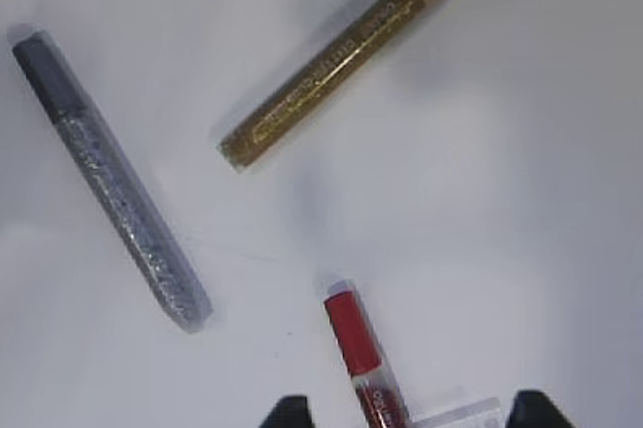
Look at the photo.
In the picture, is the red glue pen seen at x=367, y=368 further left or further right than the silver glue pen seen at x=86, y=135? -> right
In this gripper camera view, is the silver glue pen seen at x=86, y=135 too wide to fit between fingers that open to 0.04 meters? -> Nope
Compared to the red glue pen seen at x=367, y=368, is the silver glue pen seen at x=86, y=135 down or up on screen? -> up
